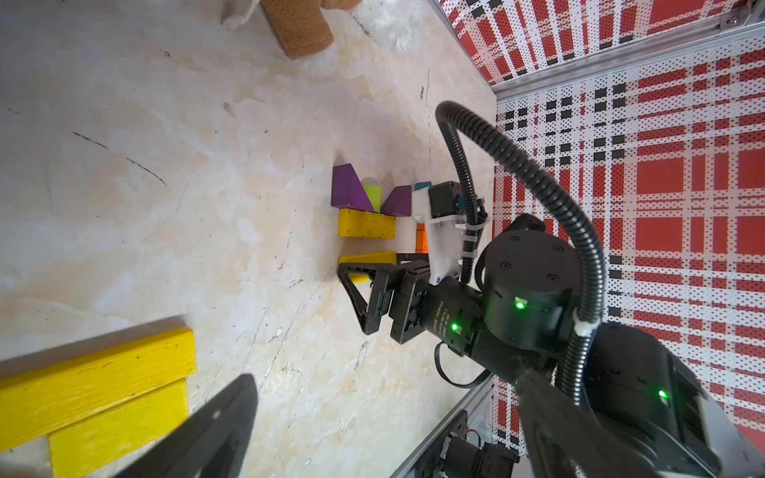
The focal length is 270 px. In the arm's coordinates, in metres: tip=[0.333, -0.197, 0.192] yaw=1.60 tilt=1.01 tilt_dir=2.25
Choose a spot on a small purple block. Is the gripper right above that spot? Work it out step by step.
Small purple block: pixel (349, 194)
Where the gripper would land: (205, 318)
Gap right in the image ≈ 0.116 m
Gap up in the image ≈ 0.104 m
Image right, in the arm's axes = (cos(yaw), sin(yaw)) = (cos(1.60), sin(1.60)) = (-0.029, 1.000)
Image up, in the arm's axes = (-sin(yaw), cos(yaw)) = (-1.000, -0.029)
Move = gap right × image right + gap up × image up = 0.116 × (-0.029, 1.000) + 0.104 × (-1.000, -0.029) = (-0.107, 0.113) m
Goal = tip + move = (0.333, -0.197) + (-0.107, 0.113) = (0.226, -0.084) m
Distance to move = √((-0.107)² + 0.113²) = 0.156 m
Lined up (within 0.02 m)? 0.156 ≥ 0.02, so no
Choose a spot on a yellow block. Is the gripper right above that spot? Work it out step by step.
Yellow block: pixel (89, 443)
Where the gripper would land: (205, 318)
Gap right in the image ≈ -0.058 m
Gap up in the image ≈ -0.057 m
Image right, in the arm's axes = (cos(yaw), sin(yaw)) = (cos(1.60), sin(1.60)) = (-0.029, 1.000)
Image up, in the arm's axes = (-sin(yaw), cos(yaw)) = (-1.000, -0.029)
Move = gap right × image right + gap up × image up = -0.058 × (-0.029, 1.000) + (-0.057) × (-1.000, -0.029) = (0.059, -0.056) m
Goal = tip + move = (0.333, -0.197) + (0.059, -0.056) = (0.392, -0.253) m
Distance to move = √(0.059² + (-0.056)²) = 0.081 m
Lined up (within 0.02 m)? 0.081 ≥ 0.02, so no
